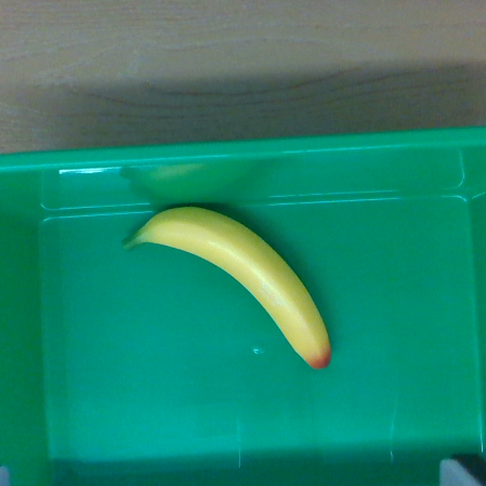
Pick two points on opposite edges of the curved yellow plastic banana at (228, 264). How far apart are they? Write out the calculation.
True span ≈ 15.6 cm
Endpoints: (154, 217), (325, 326)
Apparent span = √((325 - 154)² + (326 - 217)²) = 203 px
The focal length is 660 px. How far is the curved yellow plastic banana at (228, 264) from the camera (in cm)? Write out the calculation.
Distance = focal length · true span / apparent span = 660 · 15.6 / 203 = 50.7 cm
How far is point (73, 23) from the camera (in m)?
0.543
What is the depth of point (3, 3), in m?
0.546
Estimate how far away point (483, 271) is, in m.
0.511
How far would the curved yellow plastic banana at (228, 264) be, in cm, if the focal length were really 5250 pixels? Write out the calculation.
Distance = focal length · true span / apparent span = 5250 · 15.6 / 203 = 403.4 cm
